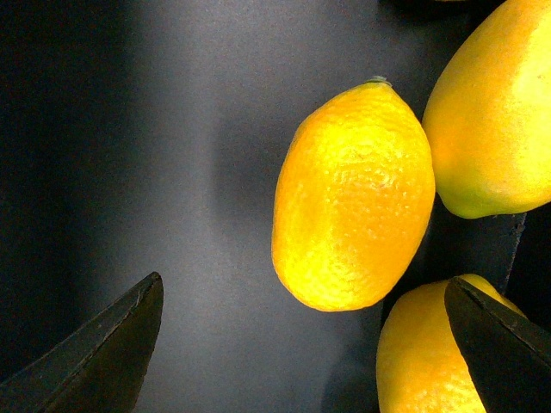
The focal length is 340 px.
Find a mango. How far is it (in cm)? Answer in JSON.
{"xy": [491, 112], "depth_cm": 10.0}
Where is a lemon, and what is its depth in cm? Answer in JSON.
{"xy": [354, 198], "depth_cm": 10.1}
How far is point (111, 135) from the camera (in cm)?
15.9
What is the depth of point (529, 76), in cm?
9.4
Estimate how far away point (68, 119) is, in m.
0.16
